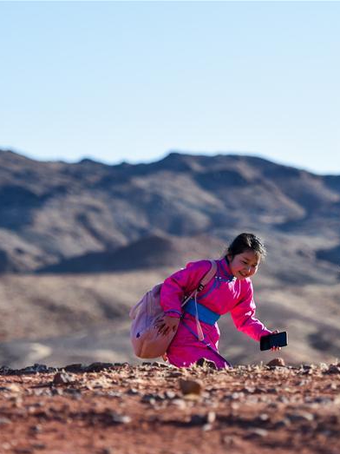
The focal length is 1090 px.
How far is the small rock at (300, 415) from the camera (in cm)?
459.8
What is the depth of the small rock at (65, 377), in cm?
617.2
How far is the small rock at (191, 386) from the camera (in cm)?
535.2
